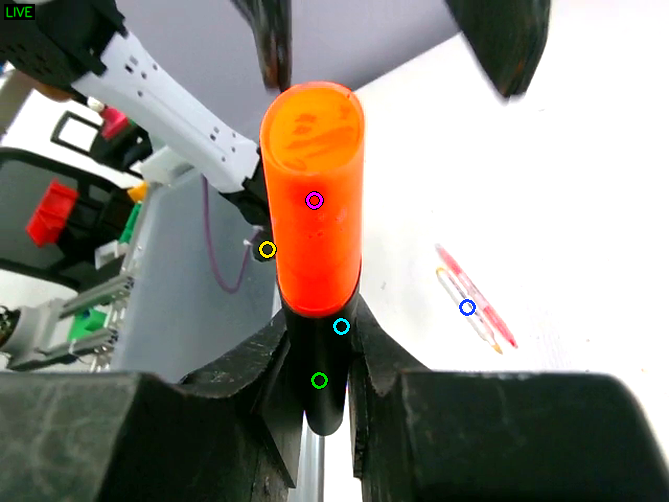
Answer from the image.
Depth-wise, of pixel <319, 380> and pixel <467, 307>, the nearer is pixel <319, 380>.
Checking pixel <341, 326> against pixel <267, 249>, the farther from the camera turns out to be pixel <267, 249>.
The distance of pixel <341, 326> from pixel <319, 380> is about 21 millimeters.
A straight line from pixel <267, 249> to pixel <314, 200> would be 594 millimeters long.
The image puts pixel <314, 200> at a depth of 70 millimeters.
